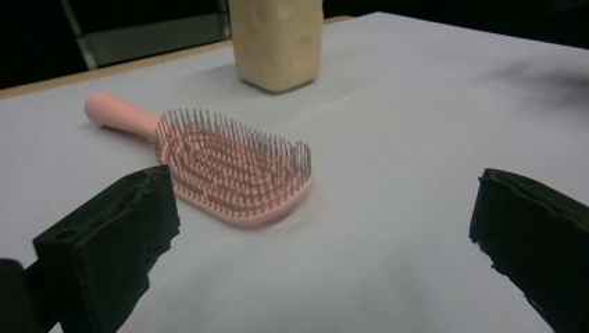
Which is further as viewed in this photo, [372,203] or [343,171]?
[343,171]

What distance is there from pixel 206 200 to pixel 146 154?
8.7 centimetres

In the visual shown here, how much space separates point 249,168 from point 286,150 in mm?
44

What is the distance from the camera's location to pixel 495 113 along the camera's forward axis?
30.8 cm

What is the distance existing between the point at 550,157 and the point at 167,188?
296 mm

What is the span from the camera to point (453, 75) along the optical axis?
0.387m

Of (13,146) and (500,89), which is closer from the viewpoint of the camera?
(13,146)

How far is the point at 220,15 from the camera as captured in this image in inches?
69.14

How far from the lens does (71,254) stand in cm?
5.4

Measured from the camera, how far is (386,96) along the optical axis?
0.338 m

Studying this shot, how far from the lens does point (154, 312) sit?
14.5cm

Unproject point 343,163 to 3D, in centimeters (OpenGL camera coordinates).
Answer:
(3.9, 0.3, -24.0)

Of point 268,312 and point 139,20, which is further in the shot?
point 139,20

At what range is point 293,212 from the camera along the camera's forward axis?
0.198 metres

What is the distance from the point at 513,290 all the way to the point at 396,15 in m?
0.652

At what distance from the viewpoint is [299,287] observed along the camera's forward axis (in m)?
0.156

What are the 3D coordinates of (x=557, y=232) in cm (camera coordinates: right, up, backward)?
(5.6, -1.4, -6.4)
